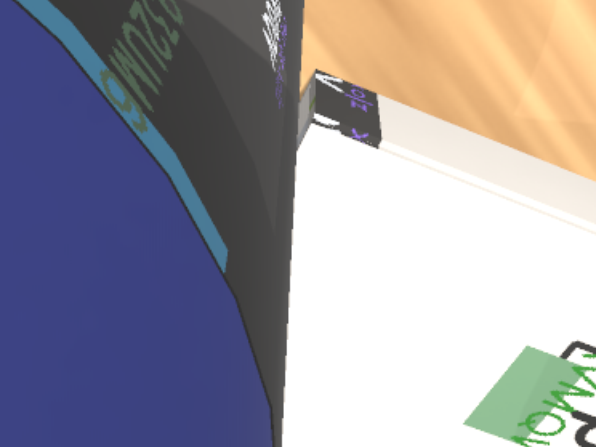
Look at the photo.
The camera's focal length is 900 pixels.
1. In this picture, how far from the camera is the surface at (412,354), in inches? Reply in plain English.
It's about 5.5 inches away.
2. Roughly how far is the surface at (433,45) from the surface at (425,172) in the actual scene, in inches? Reply in plain English.
About 0.7 inches apart.
3. Determine whether the surface at (337,303) is located at a distance greater than 8 inches from the camera. Write 1 for yes and 0 for no.
0
4. How far away does the book @ (556,401) sit from the point where this was shot, in inches? Reply in plain English.
I'd say 5.6 inches.
5. Who is nearer to the camera, the surface at (425,172) or the surface at (494,398)? Reply in plain English.
Going with the surface at (425,172).
6. Let me know the depth of the surface at (425,313). Use inches. Reply in plain English.
5.3 inches, roughly.
7. Tell me how far into the scene the surface at (433,45) sits, measured from the camera. Use inches. Reply in plain English.
The camera is 5.0 inches from the surface at (433,45).
